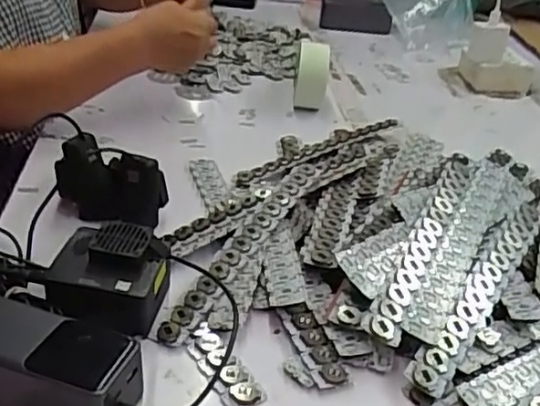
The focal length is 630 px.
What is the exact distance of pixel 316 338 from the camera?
0.465 m

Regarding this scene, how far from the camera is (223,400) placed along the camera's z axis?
0.420 m

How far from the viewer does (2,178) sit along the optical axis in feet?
2.687

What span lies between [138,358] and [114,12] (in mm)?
791

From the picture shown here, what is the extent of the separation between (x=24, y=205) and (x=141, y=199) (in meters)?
0.130

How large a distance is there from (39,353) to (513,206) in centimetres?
43.3

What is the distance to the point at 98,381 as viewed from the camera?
0.362m

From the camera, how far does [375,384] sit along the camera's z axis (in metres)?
0.444

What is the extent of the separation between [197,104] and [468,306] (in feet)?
1.598

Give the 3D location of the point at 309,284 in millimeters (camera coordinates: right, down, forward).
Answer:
(33, 67, 517)

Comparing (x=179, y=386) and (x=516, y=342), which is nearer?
(x=179, y=386)

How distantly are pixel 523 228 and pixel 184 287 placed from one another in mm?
306

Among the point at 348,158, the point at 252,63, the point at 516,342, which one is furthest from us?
the point at 252,63

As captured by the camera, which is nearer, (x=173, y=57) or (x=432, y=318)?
(x=432, y=318)

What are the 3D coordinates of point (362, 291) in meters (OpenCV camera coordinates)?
(0.071, 0.068, 0.477)

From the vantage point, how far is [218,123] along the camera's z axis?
2.692 feet

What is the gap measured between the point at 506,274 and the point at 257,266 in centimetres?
20.6

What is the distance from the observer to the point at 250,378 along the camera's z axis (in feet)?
1.422

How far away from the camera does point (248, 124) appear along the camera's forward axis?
2.693 feet

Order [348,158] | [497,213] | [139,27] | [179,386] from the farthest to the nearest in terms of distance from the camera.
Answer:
[139,27] > [348,158] > [497,213] > [179,386]

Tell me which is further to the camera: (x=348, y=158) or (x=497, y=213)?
(x=348, y=158)

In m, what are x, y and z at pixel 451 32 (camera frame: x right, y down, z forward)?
(0.308, -0.286, 1.114)

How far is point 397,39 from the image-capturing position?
1.138m
